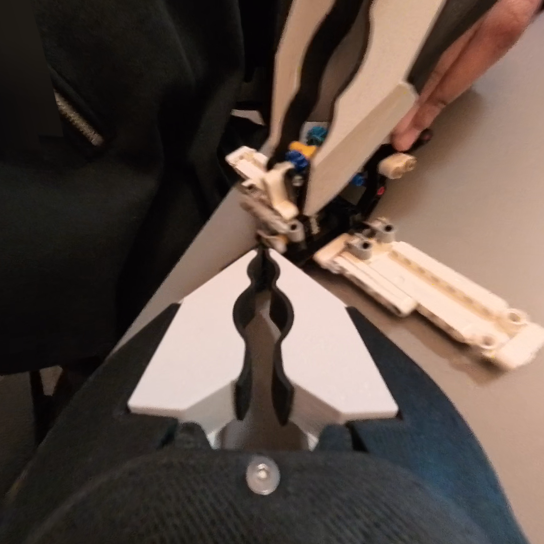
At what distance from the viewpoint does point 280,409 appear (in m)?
0.082

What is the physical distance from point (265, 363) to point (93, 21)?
0.694ft

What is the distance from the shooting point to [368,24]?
0.113m

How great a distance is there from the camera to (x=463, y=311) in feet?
0.429

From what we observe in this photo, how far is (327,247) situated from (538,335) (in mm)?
97

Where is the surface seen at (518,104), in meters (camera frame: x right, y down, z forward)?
(0.142, -0.096, 0.171)

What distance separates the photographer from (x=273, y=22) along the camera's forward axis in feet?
0.951

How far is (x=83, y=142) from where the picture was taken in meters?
0.178

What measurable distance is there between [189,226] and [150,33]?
13.3 cm

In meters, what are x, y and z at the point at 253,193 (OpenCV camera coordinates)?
(-0.011, -0.047, 0.172)

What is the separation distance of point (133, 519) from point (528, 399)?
0.140m

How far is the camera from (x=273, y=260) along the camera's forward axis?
12.0cm

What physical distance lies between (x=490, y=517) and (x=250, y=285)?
0.079 m

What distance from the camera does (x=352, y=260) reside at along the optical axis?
6.28 inches

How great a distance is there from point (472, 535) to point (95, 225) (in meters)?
0.224

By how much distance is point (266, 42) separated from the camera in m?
0.303

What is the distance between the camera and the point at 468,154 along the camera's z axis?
17.1 cm

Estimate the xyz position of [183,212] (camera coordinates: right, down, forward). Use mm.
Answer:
(-80, -53, 255)
